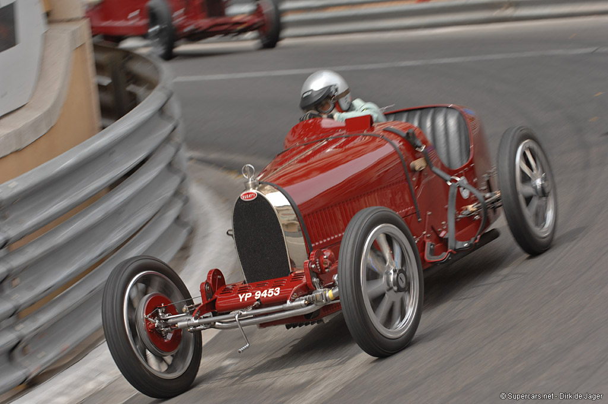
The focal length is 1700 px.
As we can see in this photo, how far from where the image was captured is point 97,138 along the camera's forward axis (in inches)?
478

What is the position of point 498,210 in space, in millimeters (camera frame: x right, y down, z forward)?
(1418, 63, 12414)

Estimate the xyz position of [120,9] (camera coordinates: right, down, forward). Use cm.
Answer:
(-396, -415, 3669)

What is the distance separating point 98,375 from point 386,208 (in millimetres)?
2568

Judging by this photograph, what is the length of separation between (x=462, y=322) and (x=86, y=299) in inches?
118

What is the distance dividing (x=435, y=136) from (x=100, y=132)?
254 centimetres

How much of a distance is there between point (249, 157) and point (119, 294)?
1087 centimetres

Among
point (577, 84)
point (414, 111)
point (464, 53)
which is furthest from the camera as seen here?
point (464, 53)

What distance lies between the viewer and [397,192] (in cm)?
1070

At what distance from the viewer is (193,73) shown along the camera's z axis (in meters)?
31.7

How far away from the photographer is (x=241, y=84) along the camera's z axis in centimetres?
2848

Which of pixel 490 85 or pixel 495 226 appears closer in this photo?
pixel 495 226

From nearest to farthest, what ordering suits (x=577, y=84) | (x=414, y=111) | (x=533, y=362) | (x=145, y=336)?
(x=533, y=362) → (x=145, y=336) → (x=414, y=111) → (x=577, y=84)

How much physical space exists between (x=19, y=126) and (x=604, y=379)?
6.15 metres

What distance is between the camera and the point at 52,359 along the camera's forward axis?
422 inches

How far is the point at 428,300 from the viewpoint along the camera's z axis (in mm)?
11164

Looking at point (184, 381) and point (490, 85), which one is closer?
point (184, 381)

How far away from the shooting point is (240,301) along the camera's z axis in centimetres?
974

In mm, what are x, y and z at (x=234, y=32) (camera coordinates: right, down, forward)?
(-1399, -3429, 34437)

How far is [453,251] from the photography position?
11133 millimetres

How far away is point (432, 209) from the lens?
1121 centimetres

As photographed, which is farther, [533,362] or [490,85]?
[490,85]

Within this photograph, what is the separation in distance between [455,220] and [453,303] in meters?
1.11
